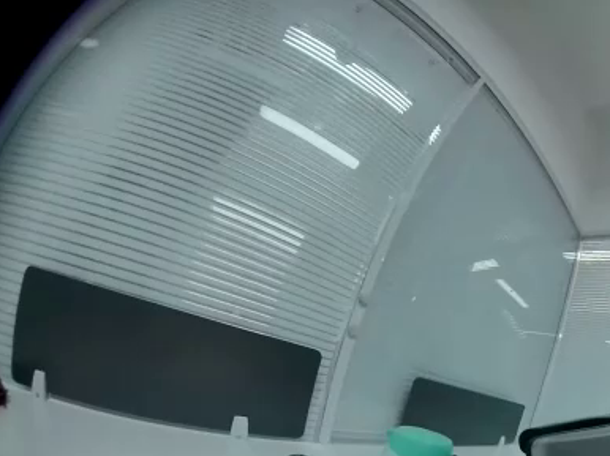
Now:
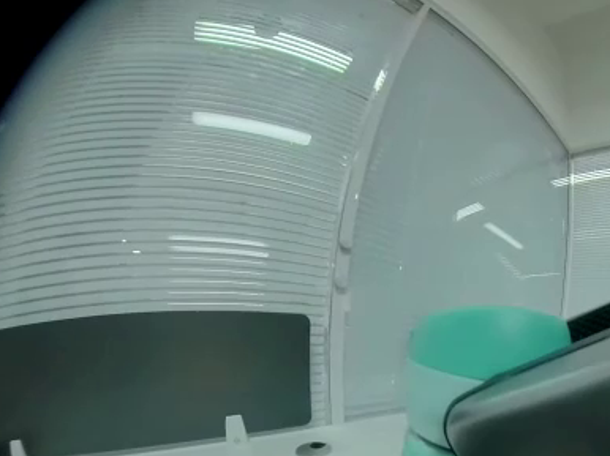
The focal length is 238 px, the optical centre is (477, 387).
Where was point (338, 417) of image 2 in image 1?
[326, 437]
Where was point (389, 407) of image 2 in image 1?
[371, 437]
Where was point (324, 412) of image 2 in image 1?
[315, 430]
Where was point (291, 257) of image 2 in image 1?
[317, 298]
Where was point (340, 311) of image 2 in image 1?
[347, 350]
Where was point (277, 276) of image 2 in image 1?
[302, 311]
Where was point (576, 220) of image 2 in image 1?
[574, 292]
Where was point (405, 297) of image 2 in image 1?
[404, 346]
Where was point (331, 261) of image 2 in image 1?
[348, 307]
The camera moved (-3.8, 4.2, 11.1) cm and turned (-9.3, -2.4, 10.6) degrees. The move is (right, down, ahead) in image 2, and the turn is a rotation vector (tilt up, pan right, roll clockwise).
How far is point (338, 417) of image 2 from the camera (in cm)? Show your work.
In image 1: (326, 437)
Lens distortion: too large to triangulate
Estimated depth ≈ 53.8 cm
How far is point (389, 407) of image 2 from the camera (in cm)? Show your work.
In image 1: (371, 437)
Lens distortion: too large to triangulate
Estimated depth ≈ 66.0 cm
